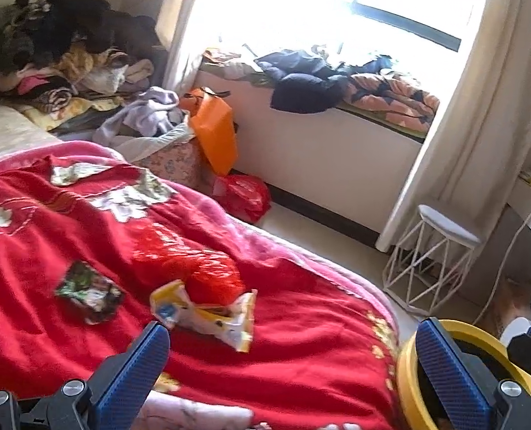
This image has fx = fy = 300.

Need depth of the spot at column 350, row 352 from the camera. The spot at column 350, row 352 is at a depth of 0.32 metres.
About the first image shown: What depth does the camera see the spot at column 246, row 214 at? The spot at column 246, row 214 is at a depth of 1.59 metres.
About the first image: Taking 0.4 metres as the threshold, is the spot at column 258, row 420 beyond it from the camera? no
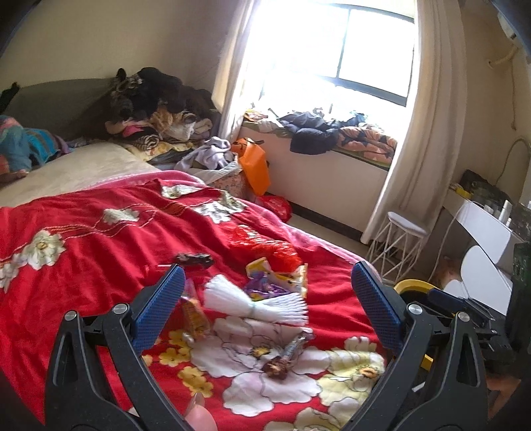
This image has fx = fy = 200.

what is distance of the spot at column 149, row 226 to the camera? The spot at column 149, row 226 has a depth from the camera of 0.41 metres.
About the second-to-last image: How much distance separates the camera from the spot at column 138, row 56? The camera sees the spot at column 138, row 56 at a depth of 1.55 metres.
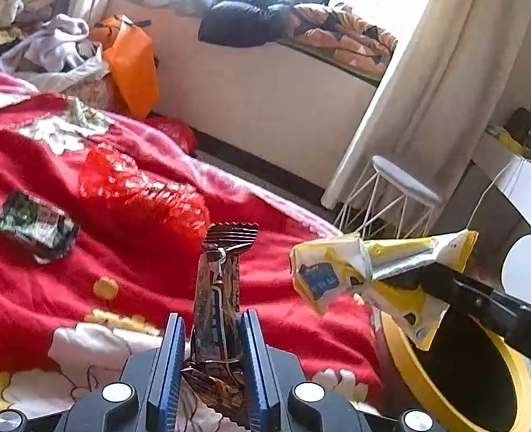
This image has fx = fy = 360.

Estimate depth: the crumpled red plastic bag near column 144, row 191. The z-distance from the camera to the crumpled red plastic bag near column 144, row 191 is 0.32 metres.
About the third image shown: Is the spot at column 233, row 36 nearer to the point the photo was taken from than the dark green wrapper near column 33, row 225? no
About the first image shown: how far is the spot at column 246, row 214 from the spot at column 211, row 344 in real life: A straight line from the spot at column 211, row 344 to the spot at column 246, row 214 would be 1.32 metres long.
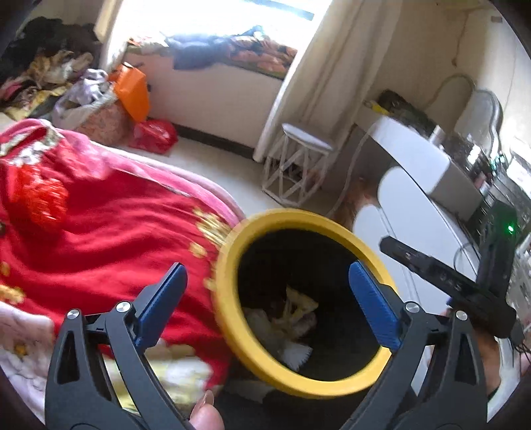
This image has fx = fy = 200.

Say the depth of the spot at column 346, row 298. The camera sees the spot at column 346, row 298 at a depth of 0.33 metres.
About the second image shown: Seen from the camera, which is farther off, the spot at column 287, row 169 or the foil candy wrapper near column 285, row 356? Between the spot at column 287, row 169 and the foil candy wrapper near column 285, row 356, the more distant from the lens is the spot at column 287, row 169.
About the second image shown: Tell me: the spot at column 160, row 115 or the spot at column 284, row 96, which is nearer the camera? Of the spot at column 284, row 96 and the spot at column 160, row 115, the one nearer the lens is the spot at column 160, row 115.
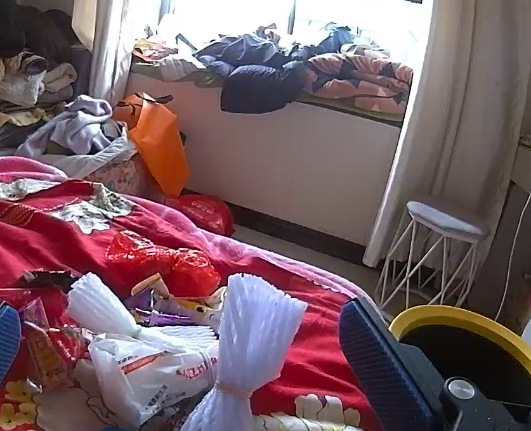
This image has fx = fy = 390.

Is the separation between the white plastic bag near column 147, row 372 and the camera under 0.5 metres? yes
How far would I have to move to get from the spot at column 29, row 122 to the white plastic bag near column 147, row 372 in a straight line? Straight-line distance, the spot at column 29, row 122 to the white plastic bag near column 147, row 372: 1.72 metres.
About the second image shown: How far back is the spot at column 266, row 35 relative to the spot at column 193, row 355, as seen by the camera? Relative to the spot at column 193, row 355, the spot at column 266, row 35 is further back by 1.45 metres.
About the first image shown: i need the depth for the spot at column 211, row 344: The estimated depth of the spot at column 211, row 344 from the camera is 0.28 metres.
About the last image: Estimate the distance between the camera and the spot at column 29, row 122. The z-distance from the camera to the spot at column 29, row 122 is 1.54 metres.
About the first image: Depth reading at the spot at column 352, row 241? Looking through the camera, the spot at column 352, row 241 is about 1.65 metres away.
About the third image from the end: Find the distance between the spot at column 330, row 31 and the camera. The spot at column 330, row 31 lies at roughly 1.43 metres from the camera.
